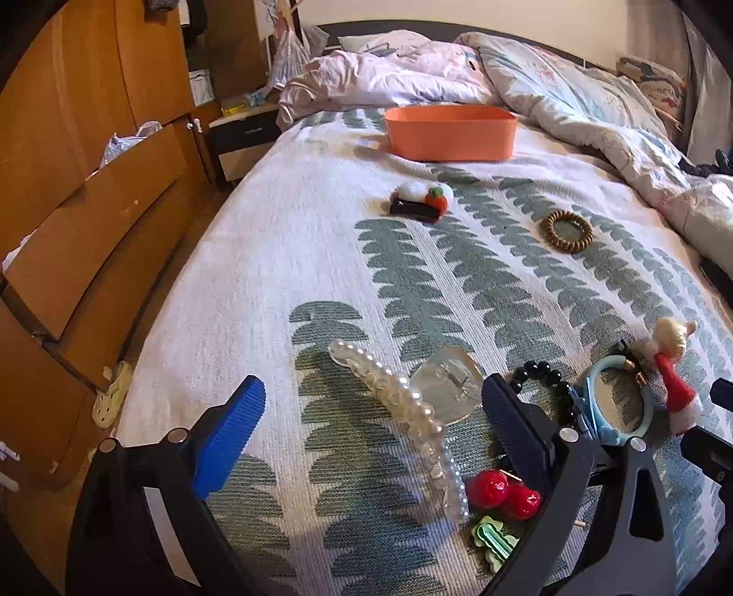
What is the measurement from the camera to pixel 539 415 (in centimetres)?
7.4

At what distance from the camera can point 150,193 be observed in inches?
26.21

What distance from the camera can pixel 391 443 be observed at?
0.127 metres

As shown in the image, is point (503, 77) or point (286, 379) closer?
point (286, 379)

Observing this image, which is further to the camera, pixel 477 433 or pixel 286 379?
pixel 286 379

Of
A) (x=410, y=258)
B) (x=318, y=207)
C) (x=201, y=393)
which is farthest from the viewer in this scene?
(x=318, y=207)

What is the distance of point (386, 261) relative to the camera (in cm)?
22.1

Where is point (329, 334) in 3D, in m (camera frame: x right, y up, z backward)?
(-0.024, -0.022, -0.172)

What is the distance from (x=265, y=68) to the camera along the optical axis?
1.112 metres

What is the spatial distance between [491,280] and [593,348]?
9.5 centimetres

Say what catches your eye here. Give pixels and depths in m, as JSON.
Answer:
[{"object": "bed", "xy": [284, 257], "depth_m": 0.223}, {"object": "pearl hair clip", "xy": [403, 413], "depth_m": 0.119}, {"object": "orange bin", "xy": [451, 133], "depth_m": 0.325}]

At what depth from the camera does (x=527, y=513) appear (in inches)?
3.31

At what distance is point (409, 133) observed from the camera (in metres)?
0.338

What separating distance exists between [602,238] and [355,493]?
0.986 ft

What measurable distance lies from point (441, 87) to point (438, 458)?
0.922 meters

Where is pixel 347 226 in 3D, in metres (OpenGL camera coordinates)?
(-0.018, 0.065, -0.251)

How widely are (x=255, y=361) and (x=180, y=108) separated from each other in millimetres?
1446

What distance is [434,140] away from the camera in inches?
13.31
